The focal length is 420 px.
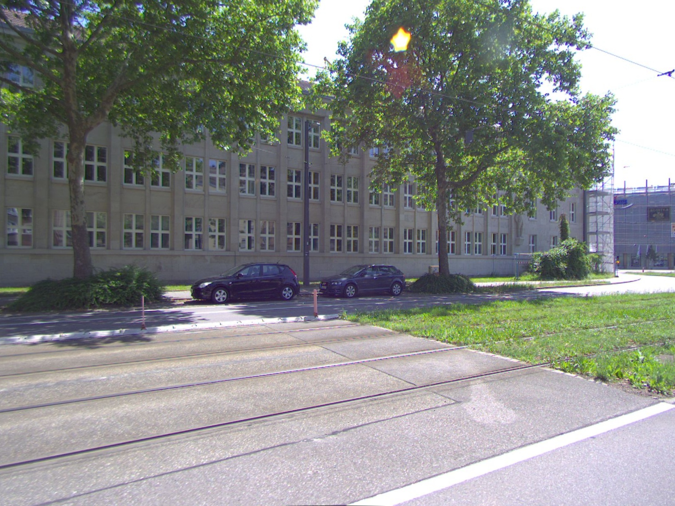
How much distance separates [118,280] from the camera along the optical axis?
554 inches

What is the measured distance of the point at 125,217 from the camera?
2357 cm

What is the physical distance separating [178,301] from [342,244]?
16389 mm

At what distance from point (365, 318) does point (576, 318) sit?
5031 mm

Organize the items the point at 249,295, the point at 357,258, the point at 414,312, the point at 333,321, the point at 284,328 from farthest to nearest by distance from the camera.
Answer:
1. the point at 357,258
2. the point at 249,295
3. the point at 414,312
4. the point at 333,321
5. the point at 284,328

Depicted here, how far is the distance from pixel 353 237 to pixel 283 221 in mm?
5883

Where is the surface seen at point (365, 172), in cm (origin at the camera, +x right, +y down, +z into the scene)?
(210, -577, 3097)

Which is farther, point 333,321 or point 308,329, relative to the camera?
point 333,321

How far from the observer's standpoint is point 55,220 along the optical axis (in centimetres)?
2197

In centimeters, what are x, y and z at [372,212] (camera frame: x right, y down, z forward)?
(268, -297, 3168)

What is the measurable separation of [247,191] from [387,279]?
1239 cm

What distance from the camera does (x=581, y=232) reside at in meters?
36.5

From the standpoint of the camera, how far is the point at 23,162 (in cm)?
2574

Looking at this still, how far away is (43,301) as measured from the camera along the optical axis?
12900mm

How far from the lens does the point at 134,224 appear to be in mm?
23721

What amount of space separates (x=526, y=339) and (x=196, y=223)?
27.1 meters

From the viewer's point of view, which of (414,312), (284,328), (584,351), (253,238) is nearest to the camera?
(584,351)

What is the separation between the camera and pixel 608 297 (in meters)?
15.8

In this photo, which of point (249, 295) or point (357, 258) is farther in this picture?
point (357, 258)

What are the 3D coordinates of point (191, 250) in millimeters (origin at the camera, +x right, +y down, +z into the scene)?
(-8674, -161, 24659)

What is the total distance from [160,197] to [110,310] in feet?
42.2

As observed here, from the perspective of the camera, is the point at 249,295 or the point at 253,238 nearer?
the point at 249,295

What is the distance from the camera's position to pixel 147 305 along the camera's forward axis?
46.2 feet
